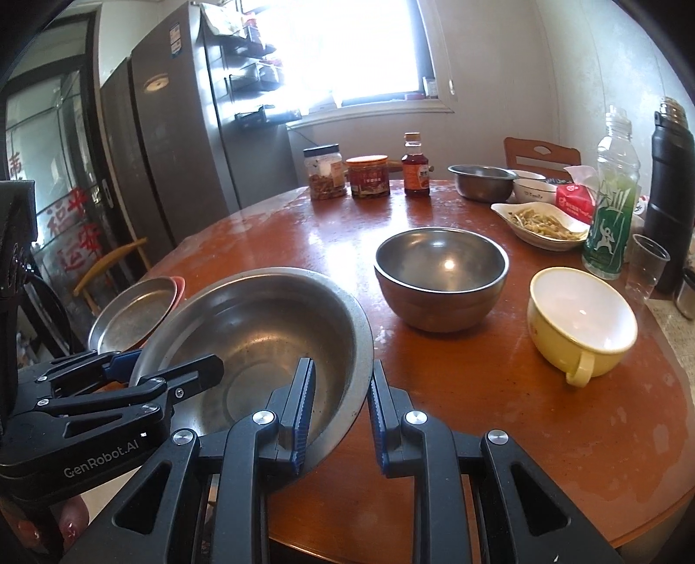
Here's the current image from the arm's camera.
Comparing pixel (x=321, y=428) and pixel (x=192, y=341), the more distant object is pixel (x=192, y=341).
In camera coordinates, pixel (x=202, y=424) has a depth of 13.7cm.
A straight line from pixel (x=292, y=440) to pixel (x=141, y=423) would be 5.5cm long.
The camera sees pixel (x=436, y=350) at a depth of 20.8cm.
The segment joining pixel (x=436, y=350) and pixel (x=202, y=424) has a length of 18.3cm.
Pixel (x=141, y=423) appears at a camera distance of 6.5cm.
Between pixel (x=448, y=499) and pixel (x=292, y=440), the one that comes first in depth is pixel (x=448, y=499).
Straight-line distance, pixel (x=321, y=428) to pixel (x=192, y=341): 10.7cm.
